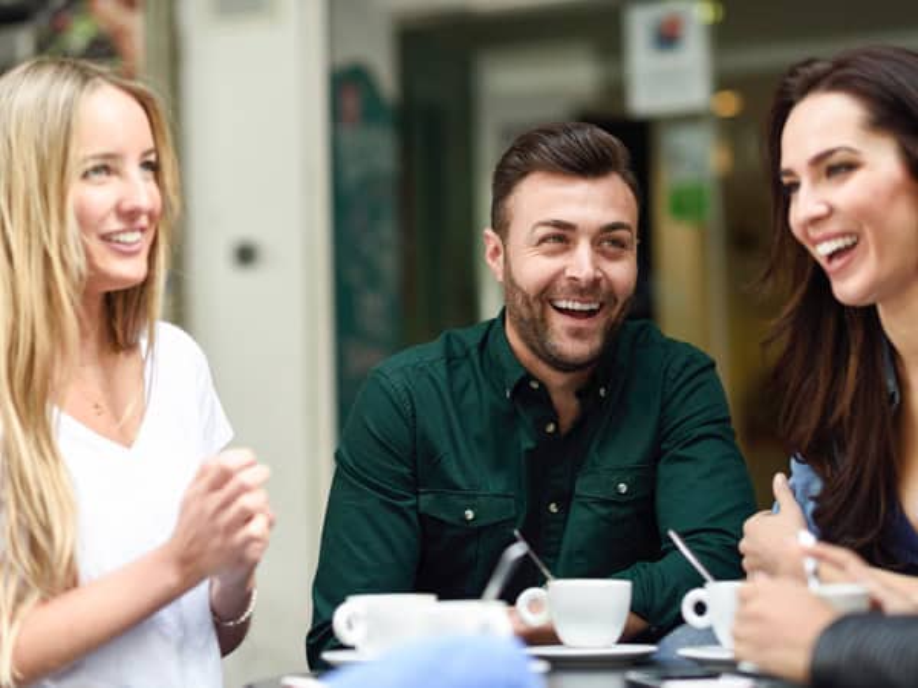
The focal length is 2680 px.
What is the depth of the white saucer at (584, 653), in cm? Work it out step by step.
Edges: (528, 652), (656, 650)
Actual size: about 11.8 cm
Size in pixels = sqrt((656 - 528)^2 + (652 - 650)^2) = 128 px
Distance from the camera = focal length * actual size / size in pixels = 2680 * 11.8 / 128 = 247.1 cm
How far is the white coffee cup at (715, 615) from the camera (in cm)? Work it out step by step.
Edges: (726, 580), (726, 649)
Actual size: about 6.3 cm
Size in pixels = 649 - 580 = 69 px
Distance from the camera = focal length * actual size / size in pixels = 2680 * 6.3 / 69 = 244.7 cm
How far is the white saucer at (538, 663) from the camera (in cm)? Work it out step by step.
Edges: (323, 657), (550, 664)
Actual size: about 20.5 cm
Size in pixels = sqrt((550 - 323)^2 + (664 - 657)^2) = 227 px
Distance from the camera = focal length * actual size / size in pixels = 2680 * 20.5 / 227 = 242.0 cm
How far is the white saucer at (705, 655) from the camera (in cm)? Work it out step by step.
Edges: (675, 651), (733, 655)
Actual size: about 5.3 cm
Size in pixels = sqrt((733 - 675)^2 + (655 - 651)^2) = 58 px
Distance from the camera = focal length * actual size / size in pixels = 2680 * 5.3 / 58 = 244.9 cm
